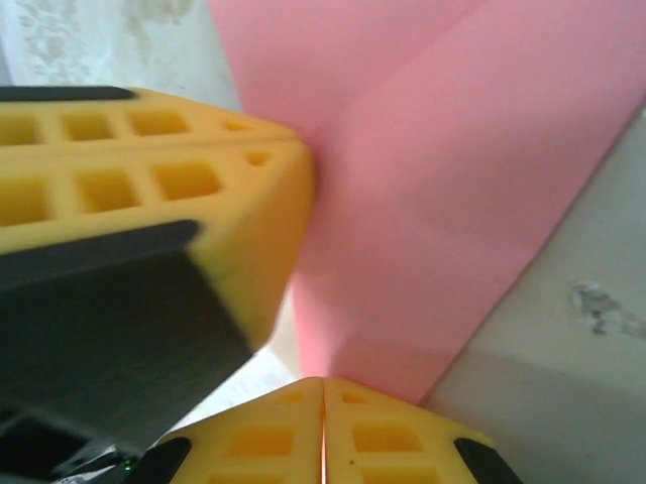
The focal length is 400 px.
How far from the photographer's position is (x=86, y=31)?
0.193 m

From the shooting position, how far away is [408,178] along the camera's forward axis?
0.070 meters

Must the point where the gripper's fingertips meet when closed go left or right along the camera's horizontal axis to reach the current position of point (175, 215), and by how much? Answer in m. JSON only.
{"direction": "left", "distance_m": 0.021}

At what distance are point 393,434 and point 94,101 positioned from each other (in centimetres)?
7.9

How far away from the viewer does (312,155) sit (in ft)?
0.286

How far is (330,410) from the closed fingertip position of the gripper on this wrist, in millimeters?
22

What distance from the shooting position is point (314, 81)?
0.082 metres

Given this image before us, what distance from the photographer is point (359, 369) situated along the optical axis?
9.2 centimetres

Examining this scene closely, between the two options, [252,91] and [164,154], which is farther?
[252,91]

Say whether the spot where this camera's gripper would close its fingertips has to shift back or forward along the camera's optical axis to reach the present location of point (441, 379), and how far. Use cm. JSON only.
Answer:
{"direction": "back", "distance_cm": 1.9}

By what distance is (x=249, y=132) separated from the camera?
7.6cm

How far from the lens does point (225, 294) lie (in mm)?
60

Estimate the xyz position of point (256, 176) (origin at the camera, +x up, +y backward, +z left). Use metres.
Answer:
(0.012, -0.066, 0.011)

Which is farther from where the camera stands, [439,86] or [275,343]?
[275,343]

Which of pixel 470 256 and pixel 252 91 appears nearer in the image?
pixel 470 256

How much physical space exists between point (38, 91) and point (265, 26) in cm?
4.8

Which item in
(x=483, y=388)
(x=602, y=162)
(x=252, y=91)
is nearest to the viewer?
(x=602, y=162)

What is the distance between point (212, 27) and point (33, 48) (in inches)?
11.88

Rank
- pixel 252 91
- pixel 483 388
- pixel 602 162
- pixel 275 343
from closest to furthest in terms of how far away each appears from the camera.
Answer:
pixel 602 162, pixel 483 388, pixel 252 91, pixel 275 343

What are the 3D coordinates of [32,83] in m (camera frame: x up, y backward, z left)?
(0.147, -0.353, 0.261)

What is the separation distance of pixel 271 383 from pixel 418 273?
79 mm

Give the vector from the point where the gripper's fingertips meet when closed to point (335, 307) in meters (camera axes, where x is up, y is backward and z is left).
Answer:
(0.021, -0.001, -0.002)

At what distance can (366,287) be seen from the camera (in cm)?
8.4

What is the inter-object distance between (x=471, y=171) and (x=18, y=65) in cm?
49.5

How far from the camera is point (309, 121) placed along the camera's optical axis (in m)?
0.086

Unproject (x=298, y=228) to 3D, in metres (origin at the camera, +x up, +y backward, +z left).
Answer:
(0.004, -0.082, 0.005)
